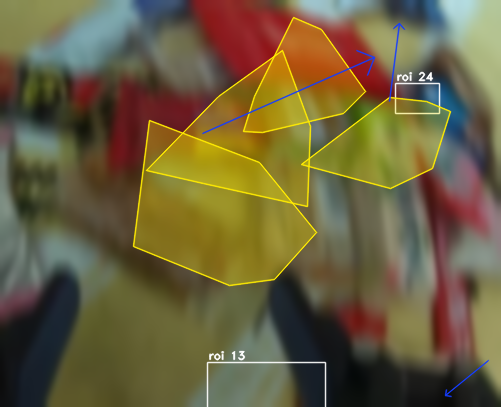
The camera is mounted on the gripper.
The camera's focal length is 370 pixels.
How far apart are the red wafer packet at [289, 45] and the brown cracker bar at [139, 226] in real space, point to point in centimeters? 10.2 cm
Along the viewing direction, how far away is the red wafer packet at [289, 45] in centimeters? 15.6 cm
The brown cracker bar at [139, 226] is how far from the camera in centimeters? 12.9 cm
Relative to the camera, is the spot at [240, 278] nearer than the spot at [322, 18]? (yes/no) Yes
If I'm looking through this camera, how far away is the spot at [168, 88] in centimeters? 15.5 cm
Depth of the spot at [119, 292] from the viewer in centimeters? 12.6 cm
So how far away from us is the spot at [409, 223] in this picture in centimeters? 15.0 cm
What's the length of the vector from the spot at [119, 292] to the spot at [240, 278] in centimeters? 4.6 cm
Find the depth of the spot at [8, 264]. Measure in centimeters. 11.3 cm
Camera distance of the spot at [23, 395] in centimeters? 5.6 cm
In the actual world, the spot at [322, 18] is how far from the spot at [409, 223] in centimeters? 14.1 cm
